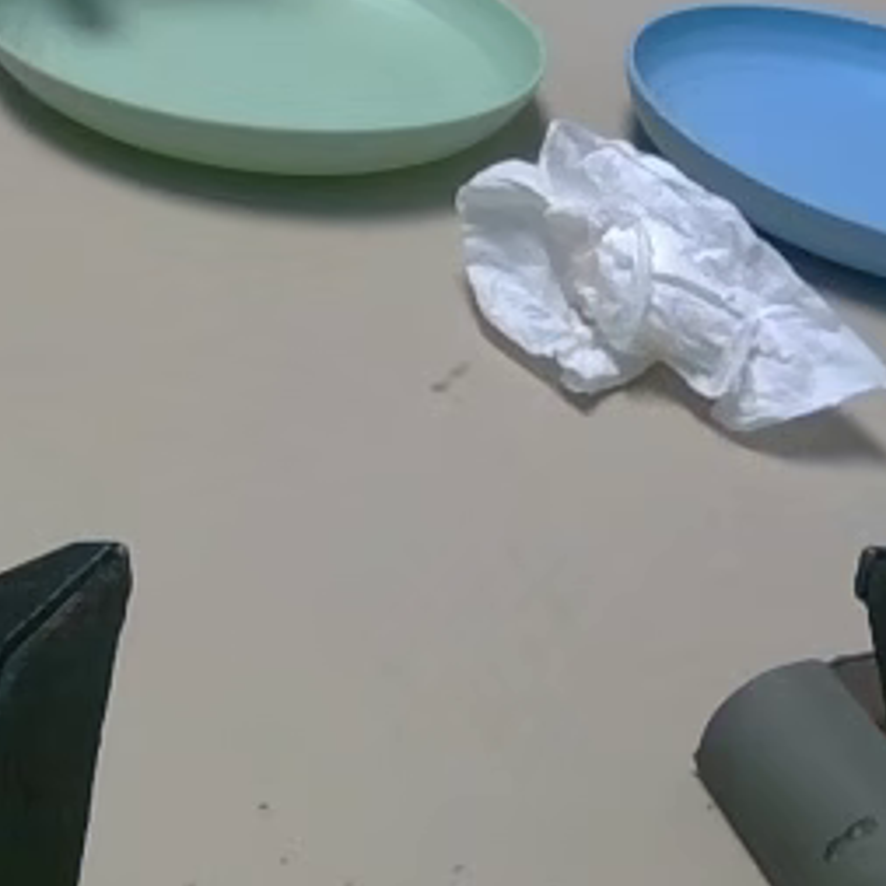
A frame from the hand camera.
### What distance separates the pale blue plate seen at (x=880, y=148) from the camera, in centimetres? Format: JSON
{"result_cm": 50.0}

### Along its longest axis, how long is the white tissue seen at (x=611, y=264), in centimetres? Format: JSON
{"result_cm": 9.5}

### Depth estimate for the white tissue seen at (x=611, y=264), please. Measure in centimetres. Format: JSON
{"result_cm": 34.7}

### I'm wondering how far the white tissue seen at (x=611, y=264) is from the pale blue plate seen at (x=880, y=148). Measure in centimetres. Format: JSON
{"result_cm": 21.0}

